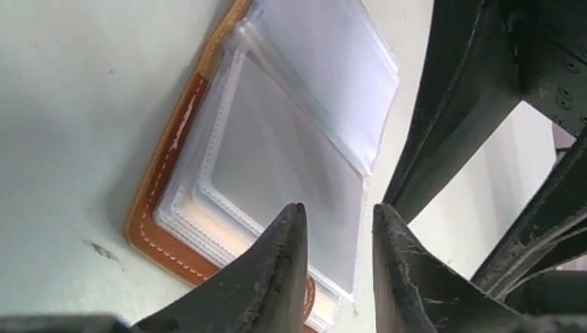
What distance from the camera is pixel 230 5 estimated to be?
19.6 cm

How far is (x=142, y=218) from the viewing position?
0.520 ft

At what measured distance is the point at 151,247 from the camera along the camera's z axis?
16.1 cm

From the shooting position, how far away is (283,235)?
11.8 cm

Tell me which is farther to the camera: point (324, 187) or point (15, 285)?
point (324, 187)

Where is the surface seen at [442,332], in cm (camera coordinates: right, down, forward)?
(1.9, 2.1, 6.9)

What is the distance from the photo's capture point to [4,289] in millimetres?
131

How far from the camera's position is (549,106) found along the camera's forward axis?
0.197 m

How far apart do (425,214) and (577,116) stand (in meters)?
0.144

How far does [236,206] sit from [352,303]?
3.94 inches

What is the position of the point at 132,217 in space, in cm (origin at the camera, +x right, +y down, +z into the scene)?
(-4.3, 1.4, 15.7)

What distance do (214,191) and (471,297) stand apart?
98 mm

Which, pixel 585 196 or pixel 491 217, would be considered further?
pixel 491 217

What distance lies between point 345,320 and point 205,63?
0.423 feet

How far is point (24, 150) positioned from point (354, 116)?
13.7 centimetres

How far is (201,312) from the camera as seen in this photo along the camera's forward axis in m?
0.081

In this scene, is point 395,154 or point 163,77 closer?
point 163,77

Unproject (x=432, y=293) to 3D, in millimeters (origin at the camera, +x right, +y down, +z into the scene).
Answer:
(22, 20, 86)

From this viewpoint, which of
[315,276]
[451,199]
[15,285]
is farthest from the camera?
[451,199]

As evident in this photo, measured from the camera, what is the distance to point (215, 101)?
17.4cm

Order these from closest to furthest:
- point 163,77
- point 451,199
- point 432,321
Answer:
point 432,321 → point 163,77 → point 451,199

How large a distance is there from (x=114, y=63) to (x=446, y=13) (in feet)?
0.320

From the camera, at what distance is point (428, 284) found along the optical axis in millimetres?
89
